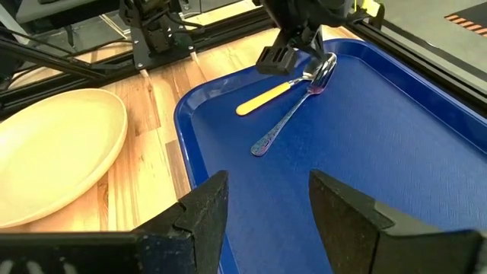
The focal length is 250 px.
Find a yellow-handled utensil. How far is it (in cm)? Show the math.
Position in the image: (266, 97)
Edges: (239, 115), (318, 65)
Size in the image = sqrt((318 - 239)^2 + (115 - 65)^2) = 93 px
Actual size: about 14.8 cm
Depth = focal length * actual size / size in the image = 250 * 14.8 / 93 = 39.8 cm
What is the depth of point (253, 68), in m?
0.416
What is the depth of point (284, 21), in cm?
32.7
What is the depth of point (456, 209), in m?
0.252
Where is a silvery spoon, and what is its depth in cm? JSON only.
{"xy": [293, 114], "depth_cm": 36.8}
